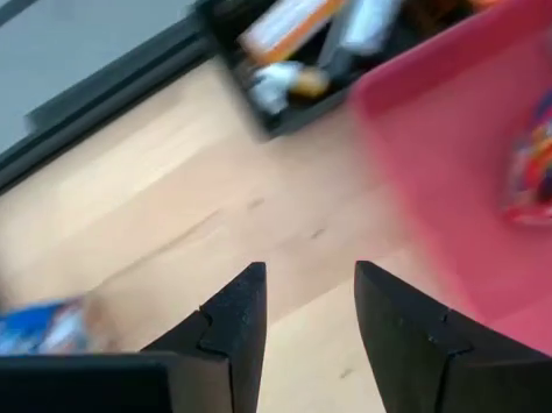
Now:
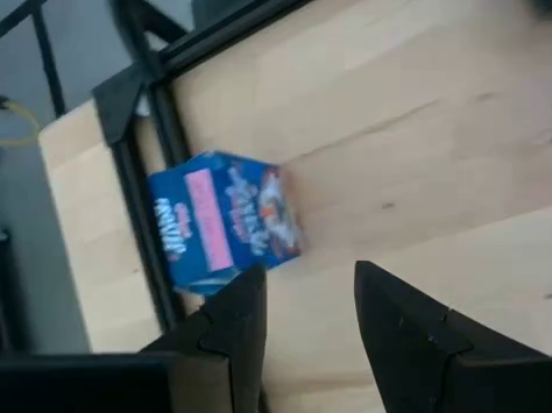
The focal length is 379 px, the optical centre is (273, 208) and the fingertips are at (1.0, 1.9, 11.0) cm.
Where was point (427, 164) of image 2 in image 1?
[221, 270]
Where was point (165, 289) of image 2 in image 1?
out of view
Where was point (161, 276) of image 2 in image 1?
out of view
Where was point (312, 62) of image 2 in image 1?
[105, 187]
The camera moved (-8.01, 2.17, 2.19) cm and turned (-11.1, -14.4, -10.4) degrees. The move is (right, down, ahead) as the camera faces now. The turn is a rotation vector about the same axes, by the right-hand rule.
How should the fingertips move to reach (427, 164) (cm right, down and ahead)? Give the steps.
In image 1: (221, 270)
Lens distortion: small
With the camera's turn undone = (221, 270) rotated by (11.1, 14.4, 10.4) degrees = (313, 194)
Parallax in x = 313 - 427 = -114 px
Pixels from centre = 313 - 273 = 40 px
Depth = (focal length × move right - pixels from centre × move ahead) / parallax = (379 × (-8.01) - 40 × 2.19) / (-114) = (-3035.79 - 87.6) / (-114) = -3123.39 / (-114) = 27.4 cm
Right of the camera = (x - centre x) × depth / focal length = (427 - 273) × 27.4 / 379 = 11.1 cm
Down from the camera = (y - centre y) × depth / focal length = (164 - 208) × 27.4 / 379 = -3.2 cm
Offset = (right, down, depth) - fingertips = (11.1, -3.2, 27.4) - (1.0, 1.9, 11.0) = (10.1, -5.1, 16.4) cm
Between the fingers? no
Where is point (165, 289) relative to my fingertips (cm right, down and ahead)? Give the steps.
In image 1: out of view, so can't triangulate
Estimated depth ≈ 34.2 cm
Right of the camera = (x - centre x) × depth / focal length = (165 - 273) × 34.2 / 379 = -9.7 cm
Down from the camera = (y - centre y) × depth / focal length = (289 - 208) × 34.2 / 379 = 7.3 cm
Offset = (right, down, depth) - fingertips = (-9.7, 7.3, 34.2) - (1.0, 1.9, 11.0) = (-10.7, 5.4, 23.2) cm
Between the fingers? no
